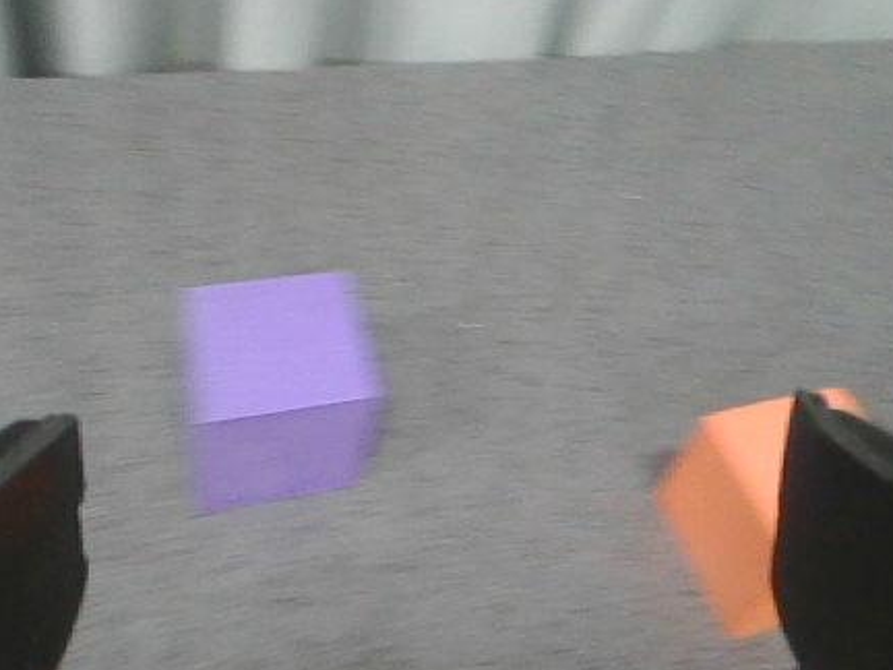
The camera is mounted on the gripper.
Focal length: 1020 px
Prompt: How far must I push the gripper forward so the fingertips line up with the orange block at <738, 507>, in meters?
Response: Roughly 0.207 m.

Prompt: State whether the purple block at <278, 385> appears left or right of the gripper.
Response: Left.

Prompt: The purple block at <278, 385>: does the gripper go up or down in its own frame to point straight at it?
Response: Down.

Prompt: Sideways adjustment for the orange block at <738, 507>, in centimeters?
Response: Right: 11.3 cm.

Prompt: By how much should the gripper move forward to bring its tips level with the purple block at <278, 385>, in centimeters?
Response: Roughly 21.3 cm.

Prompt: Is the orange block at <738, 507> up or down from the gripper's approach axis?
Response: Down.

